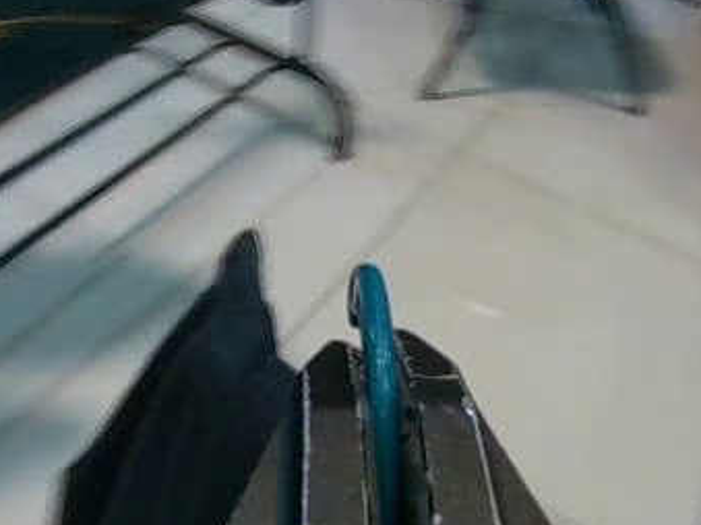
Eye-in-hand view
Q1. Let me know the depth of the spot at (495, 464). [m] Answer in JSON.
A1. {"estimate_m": 0.081}

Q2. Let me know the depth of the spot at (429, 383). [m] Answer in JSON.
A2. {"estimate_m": 0.089}

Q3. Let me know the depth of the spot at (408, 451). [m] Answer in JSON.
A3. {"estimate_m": 0.082}

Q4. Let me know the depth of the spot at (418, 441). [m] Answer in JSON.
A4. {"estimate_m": 0.082}

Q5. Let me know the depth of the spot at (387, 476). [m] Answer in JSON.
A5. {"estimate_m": 0.081}

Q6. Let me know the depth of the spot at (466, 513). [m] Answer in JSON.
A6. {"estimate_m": 0.074}

